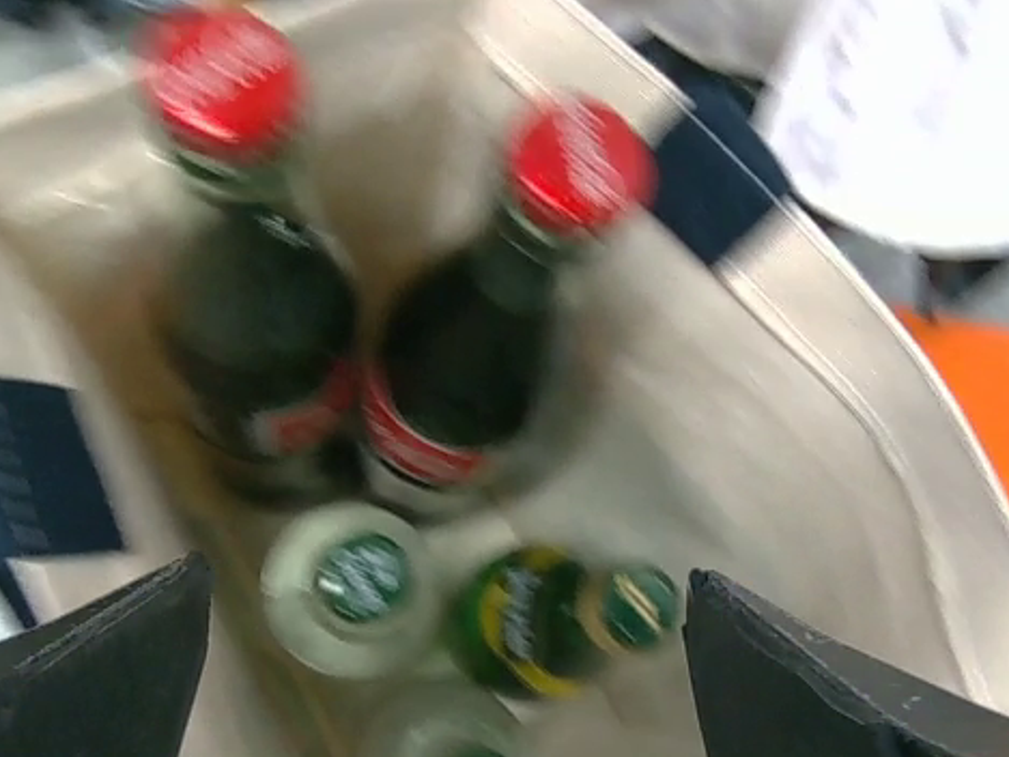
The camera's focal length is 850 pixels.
Q: Pushing the canvas bag seen at 771,439 from its right side in the image, would it travel toward the edge or the middle of the photo?
A: The middle
Q: Making a collage where they overlap and the real depth order is kept, which of the red cap seen at 579,164 or the green bottle seen at 541,618 goes in front?
A: The red cap
Q: To stretch a string straight from the camera to one object, which needs the longer string, the red cap seen at 579,164 or the green bottle seen at 541,618?
A: The green bottle
